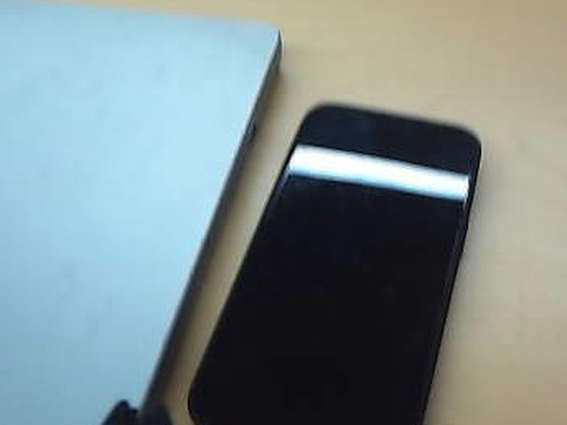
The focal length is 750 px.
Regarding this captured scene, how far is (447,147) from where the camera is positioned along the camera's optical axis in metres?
0.335

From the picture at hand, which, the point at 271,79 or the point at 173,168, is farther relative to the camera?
the point at 271,79

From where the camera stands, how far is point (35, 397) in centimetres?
26.6

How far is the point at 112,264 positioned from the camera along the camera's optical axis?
0.971 ft

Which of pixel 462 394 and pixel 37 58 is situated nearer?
pixel 462 394

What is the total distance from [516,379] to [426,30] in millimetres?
195

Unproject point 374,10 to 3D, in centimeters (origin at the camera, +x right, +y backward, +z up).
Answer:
(5.1, -41.3, 11.2)

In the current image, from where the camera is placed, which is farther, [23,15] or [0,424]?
[23,15]

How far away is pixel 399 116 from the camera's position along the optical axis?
347 mm

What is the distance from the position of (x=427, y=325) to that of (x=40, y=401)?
0.141 m

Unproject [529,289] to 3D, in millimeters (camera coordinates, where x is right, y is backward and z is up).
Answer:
(95, -305, -29)

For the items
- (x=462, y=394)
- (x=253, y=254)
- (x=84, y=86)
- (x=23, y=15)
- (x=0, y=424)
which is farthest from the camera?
(x=23, y=15)

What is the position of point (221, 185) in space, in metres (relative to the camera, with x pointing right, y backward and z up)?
(-0.026, -0.317, 0.011)

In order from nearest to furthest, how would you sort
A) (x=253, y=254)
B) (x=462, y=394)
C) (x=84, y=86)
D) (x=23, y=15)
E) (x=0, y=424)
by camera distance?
(x=0, y=424), (x=462, y=394), (x=253, y=254), (x=84, y=86), (x=23, y=15)

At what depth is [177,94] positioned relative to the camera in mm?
350

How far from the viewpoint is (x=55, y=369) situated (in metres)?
0.271

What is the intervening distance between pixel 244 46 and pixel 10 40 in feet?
0.418

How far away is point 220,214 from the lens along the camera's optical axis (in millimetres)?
318

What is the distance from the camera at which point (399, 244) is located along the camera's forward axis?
1.004ft

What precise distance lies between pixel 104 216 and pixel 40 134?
63 millimetres

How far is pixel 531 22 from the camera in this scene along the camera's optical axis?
0.399 metres

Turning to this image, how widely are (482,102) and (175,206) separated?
15.8cm

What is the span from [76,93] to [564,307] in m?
0.233
